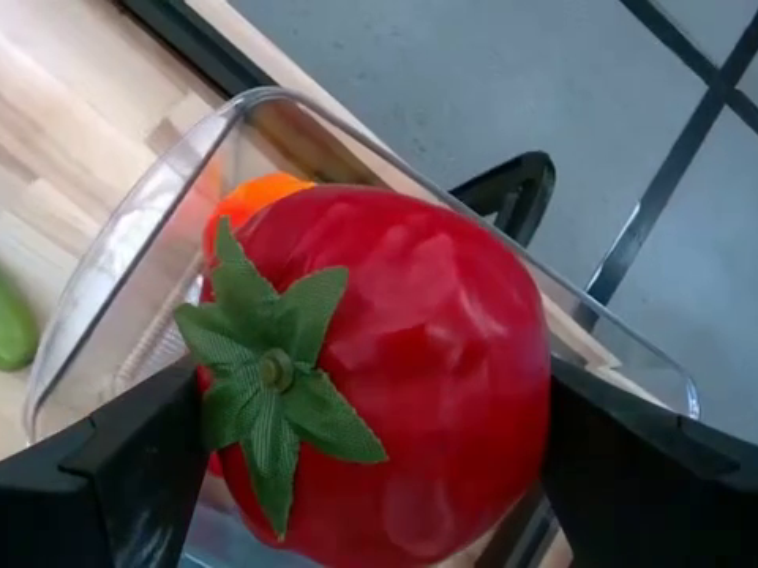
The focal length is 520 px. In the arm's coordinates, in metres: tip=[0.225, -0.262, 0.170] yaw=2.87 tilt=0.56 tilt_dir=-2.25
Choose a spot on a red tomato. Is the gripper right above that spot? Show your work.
Red tomato: pixel (390, 363)
Where the gripper would land: (367, 375)
Error right in the image ≈ -0.008 m (as if seen from straight overhead; perspective puts the point's pixel right of the landing spot)
Error up in the image ≈ 0.002 m
Image right, in the arm's axes = (cos(yaw), sin(yaw)) = (cos(2.87), sin(2.87)) = (-0.963, 0.268)
Image up, in the arm's axes = (-sin(yaw), cos(yaw)) = (-0.268, -0.963)
Move = error right · image right + error up · image up = -0.008 · (-0.963, 0.268) + 0.002 · (-0.268, -0.963) = (0.007, -0.004) m
Goal = tip + move = (0.225, -0.262) + (0.007, -0.004) = (0.232, -0.266) m
Length of the move = √(0.007² + (-0.004)²) = 0.008 m
Lined up (within 0.02 m)? 0.008 < 0.02, so yes
